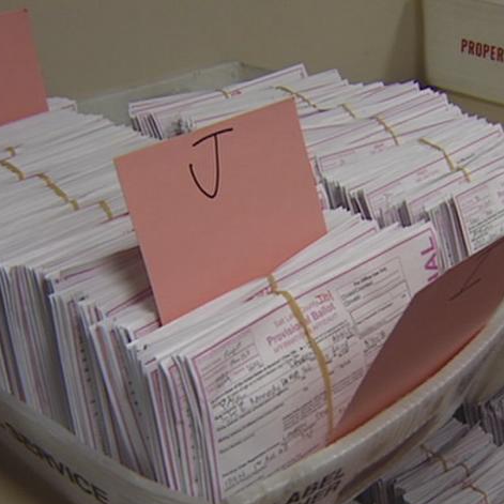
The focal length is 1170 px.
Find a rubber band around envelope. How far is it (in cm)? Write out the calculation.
Position in the image: (314, 347)
Edges: (271, 274), (333, 430)
Size in the image = √((333 - 271)² + (430 - 274)²) = 168 px
Actual size ≈ 13.0 cm
Distance from the camera = focal length · actual size / size in the image = 1170 · 13.0 / 168 = 90.5 cm
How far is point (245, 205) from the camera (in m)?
0.936
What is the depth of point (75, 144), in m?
1.143
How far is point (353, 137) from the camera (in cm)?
123.9
